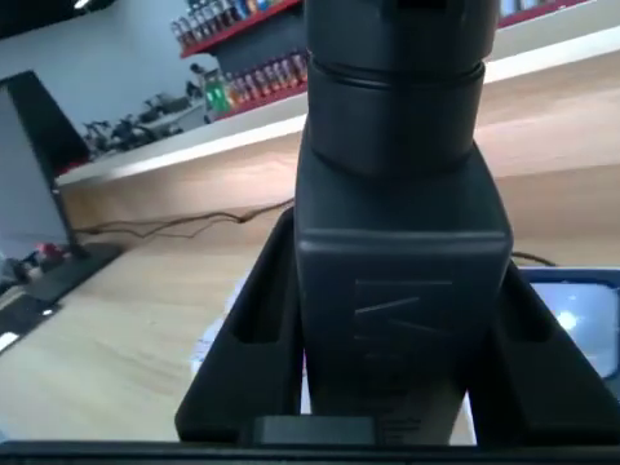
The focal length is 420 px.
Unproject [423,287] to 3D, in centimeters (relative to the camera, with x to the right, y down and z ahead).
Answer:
(1.9, 0.9, 6.9)

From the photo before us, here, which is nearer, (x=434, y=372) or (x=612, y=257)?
(x=434, y=372)

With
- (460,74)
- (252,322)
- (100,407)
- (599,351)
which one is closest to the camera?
(460,74)

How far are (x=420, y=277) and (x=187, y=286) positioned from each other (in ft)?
2.330

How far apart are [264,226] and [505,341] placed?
0.762 m

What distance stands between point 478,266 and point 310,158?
0.036 metres

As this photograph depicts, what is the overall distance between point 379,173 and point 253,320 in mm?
39

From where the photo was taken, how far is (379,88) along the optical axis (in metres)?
0.064

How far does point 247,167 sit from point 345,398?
794 millimetres

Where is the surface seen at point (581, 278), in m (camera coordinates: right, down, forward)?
(0.171, 0.029, 0.253)

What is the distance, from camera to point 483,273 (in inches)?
2.61

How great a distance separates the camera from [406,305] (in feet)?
0.236

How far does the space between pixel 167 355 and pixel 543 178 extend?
20.71 inches

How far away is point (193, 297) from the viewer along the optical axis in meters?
0.683

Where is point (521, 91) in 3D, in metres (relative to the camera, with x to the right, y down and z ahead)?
(0.243, -0.163, 0.467)

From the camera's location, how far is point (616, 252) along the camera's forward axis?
358 mm

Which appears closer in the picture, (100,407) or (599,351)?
(599,351)

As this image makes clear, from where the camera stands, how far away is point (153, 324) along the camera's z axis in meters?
0.661

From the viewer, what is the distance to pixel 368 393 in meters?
0.090

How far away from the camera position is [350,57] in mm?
64

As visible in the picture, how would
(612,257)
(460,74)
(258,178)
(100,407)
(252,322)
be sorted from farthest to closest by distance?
(258,178) > (100,407) > (612,257) > (252,322) > (460,74)

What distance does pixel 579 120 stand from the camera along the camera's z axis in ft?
1.475
